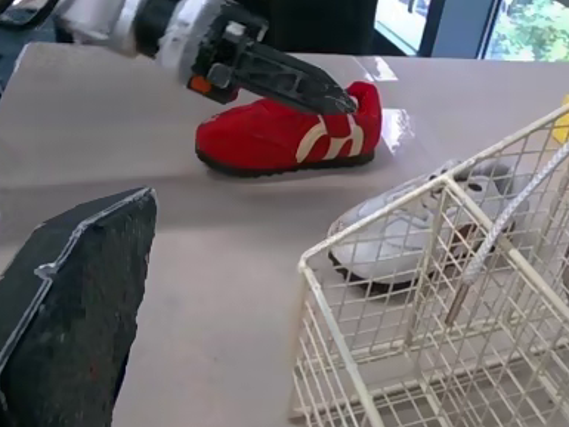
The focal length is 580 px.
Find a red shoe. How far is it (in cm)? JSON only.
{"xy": [284, 126], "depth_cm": 43.9}
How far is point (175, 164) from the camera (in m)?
0.465
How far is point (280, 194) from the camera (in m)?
0.449
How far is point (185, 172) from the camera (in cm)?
45.9
